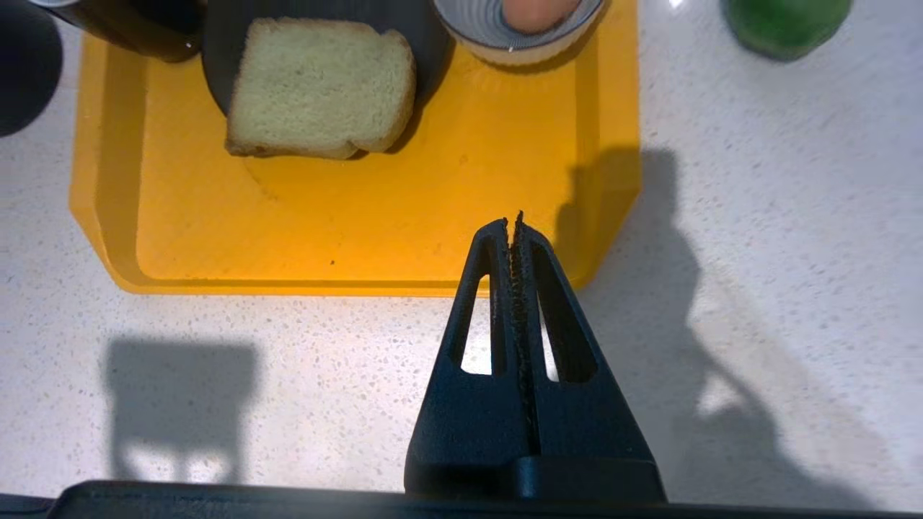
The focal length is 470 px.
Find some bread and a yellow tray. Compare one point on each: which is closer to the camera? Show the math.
Bread: pixel (325, 85), depth ≈ 33.2 cm
Yellow tray: pixel (206, 222), depth ≈ 37.4 cm
Depths: 33.2 < 37.4
Answer: bread
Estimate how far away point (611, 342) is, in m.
0.32
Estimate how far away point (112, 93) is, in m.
0.37
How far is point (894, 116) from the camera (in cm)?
30.0
